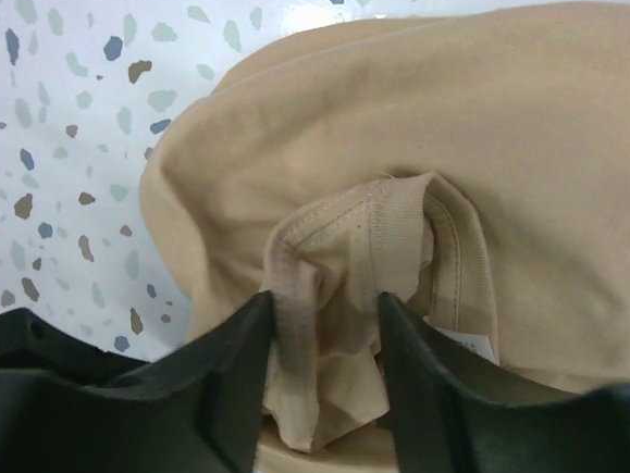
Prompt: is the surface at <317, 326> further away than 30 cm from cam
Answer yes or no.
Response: No

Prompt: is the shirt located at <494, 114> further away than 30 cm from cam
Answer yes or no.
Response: No

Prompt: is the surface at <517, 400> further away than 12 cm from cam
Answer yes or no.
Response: No

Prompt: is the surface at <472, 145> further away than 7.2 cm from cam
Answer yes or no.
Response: Yes

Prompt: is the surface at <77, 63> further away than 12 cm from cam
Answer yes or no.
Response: Yes

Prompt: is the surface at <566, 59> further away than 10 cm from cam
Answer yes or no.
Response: Yes

